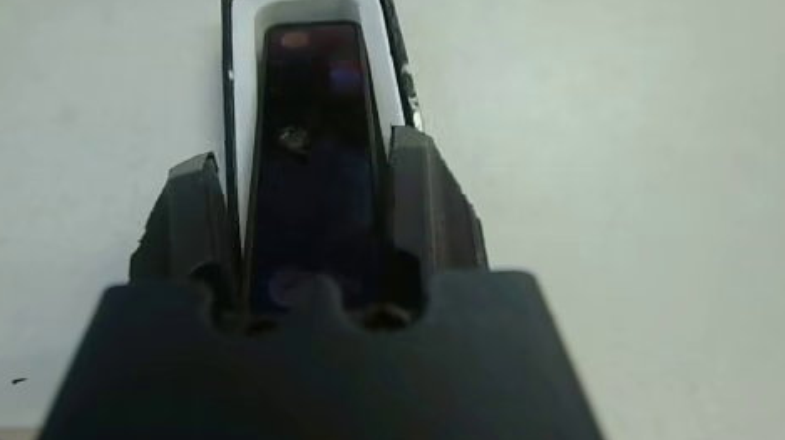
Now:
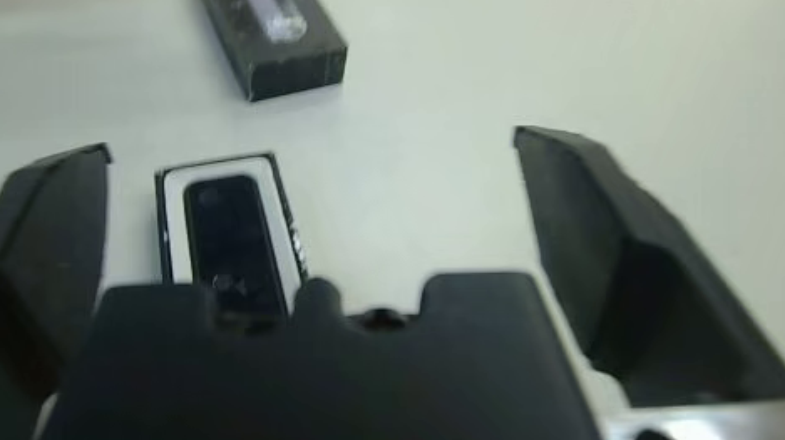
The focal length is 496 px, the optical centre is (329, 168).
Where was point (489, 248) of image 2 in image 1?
[704, 122]
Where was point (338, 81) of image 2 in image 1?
out of view
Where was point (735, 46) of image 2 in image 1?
out of view
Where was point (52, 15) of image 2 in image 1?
out of view
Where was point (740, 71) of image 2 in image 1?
out of view
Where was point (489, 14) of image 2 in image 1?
out of view
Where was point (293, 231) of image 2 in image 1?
[405, 76]
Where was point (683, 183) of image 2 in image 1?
out of view
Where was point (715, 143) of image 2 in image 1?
out of view
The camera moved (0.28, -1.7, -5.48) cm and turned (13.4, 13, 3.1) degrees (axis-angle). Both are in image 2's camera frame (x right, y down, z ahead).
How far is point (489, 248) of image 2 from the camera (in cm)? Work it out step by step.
Same point in image 1: (704, 122)
Lens distortion: small
With the camera's turn undone = (704, 122) rotated by (-13.4, -13, -3.1) degrees = (551, 222)
Shift in x = 551 - 489 = 62 px
Pixels from centre = 551 - 329 = 222 px
Depth = (focal length * move right - pixels from centre * move ahead) / shift = (496 * 0.28 - 222 * (-5.48)) / 62 = (138.88 - (-1216.56)) / 62 = 1355.44 / 62 = 21.9 cm
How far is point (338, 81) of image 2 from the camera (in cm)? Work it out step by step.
Same point in image 1: out of view, so can't triangulate
Depth ≈ 26.5 cm
